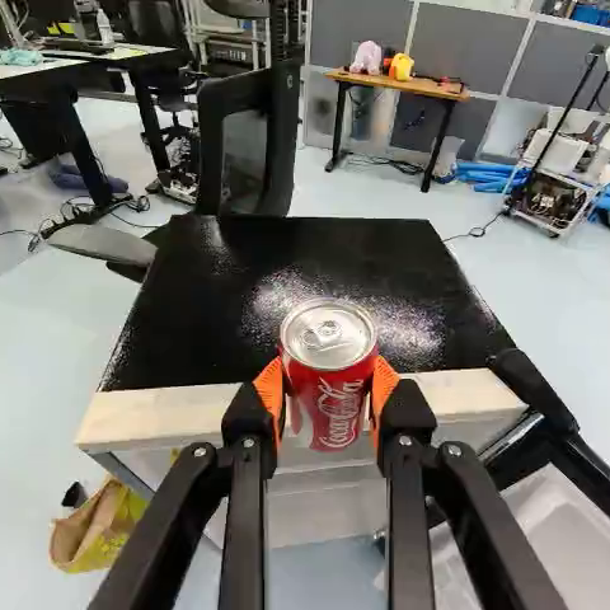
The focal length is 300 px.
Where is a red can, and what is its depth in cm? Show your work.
Location: (328, 336)
Edge pixels: (287, 375), (370, 375)
Size in the image = 370 − 287 = 83 px
Physical size ≈ 4.8 cm
Depth = focal length × physical size ÷ size in the image = 300 × 4.8 ÷ 83 = 17.3 cm
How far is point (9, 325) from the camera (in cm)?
126.2
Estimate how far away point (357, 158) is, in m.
3.08
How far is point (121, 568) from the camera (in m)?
0.08
